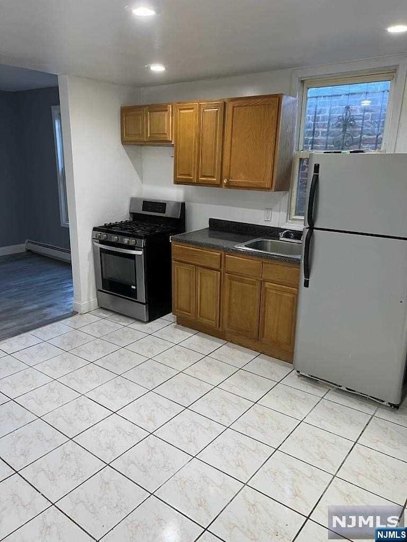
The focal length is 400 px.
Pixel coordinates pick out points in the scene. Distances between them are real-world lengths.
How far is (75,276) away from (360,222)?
9.50 ft

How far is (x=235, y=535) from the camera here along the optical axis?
1.74 meters

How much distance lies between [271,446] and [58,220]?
5010 mm

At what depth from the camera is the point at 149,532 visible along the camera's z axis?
5.72 feet

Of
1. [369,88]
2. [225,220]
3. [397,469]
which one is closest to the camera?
[397,469]

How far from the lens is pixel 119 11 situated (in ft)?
6.91

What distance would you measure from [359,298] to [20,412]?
7.69ft

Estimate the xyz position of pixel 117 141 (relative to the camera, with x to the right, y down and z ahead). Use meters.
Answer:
(-0.93, -1.40, 4.25)

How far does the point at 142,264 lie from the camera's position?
380cm

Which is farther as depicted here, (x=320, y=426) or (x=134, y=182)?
(x=134, y=182)

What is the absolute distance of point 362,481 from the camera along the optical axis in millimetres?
2047

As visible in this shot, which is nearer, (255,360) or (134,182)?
(255,360)

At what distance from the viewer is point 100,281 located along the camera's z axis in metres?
4.20

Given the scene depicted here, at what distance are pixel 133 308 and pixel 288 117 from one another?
2296 mm

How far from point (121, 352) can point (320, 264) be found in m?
1.79

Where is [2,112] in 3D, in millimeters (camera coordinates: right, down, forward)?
(-3068, -2423, 6023)

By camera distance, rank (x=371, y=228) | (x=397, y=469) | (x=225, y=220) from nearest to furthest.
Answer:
(x=397, y=469) < (x=371, y=228) < (x=225, y=220)

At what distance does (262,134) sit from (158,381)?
7.07 feet

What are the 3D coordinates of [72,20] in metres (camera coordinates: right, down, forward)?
(-0.75, -1.43, 2.25)

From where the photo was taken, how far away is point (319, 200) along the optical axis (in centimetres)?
269

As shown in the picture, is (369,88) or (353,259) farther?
(369,88)

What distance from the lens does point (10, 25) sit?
2.34 m

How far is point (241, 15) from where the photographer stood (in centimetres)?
214
